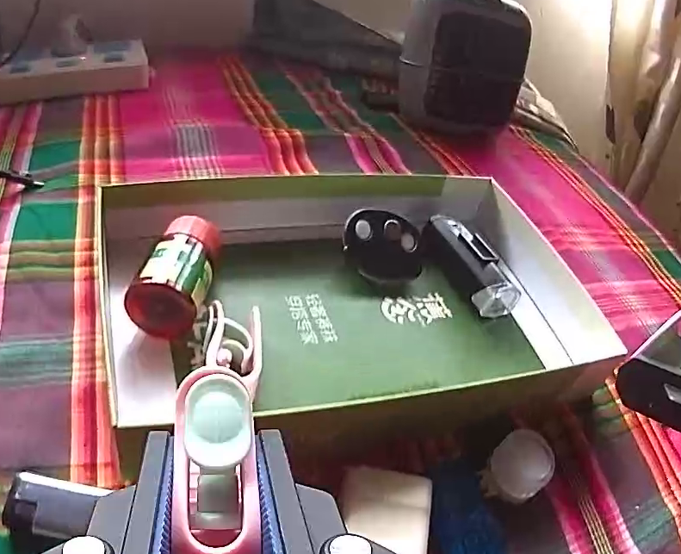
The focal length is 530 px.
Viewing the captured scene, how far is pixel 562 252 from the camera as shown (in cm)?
36.5

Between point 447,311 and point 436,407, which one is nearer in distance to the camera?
point 436,407

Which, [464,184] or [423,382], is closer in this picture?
[423,382]

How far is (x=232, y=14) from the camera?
0.513 meters

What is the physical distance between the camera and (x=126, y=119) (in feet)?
1.233

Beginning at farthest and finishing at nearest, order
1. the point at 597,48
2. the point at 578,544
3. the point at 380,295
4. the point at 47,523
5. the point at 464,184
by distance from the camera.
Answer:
the point at 597,48 → the point at 464,184 → the point at 380,295 → the point at 578,544 → the point at 47,523

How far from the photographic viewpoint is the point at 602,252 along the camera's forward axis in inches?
15.05

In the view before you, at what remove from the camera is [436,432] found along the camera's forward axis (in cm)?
21.5

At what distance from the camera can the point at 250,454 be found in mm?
105

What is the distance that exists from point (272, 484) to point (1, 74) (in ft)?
1.431

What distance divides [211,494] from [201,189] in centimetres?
19.4

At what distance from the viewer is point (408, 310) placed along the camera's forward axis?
0.274 meters

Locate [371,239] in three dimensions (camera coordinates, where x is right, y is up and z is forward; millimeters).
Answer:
(17, 20, 283)

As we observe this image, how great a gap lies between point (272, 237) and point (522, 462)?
6.84 inches

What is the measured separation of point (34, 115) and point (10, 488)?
1.071 ft

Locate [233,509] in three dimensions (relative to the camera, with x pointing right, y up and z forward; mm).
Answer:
(-20, -47, 98)

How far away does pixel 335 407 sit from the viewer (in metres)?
0.173

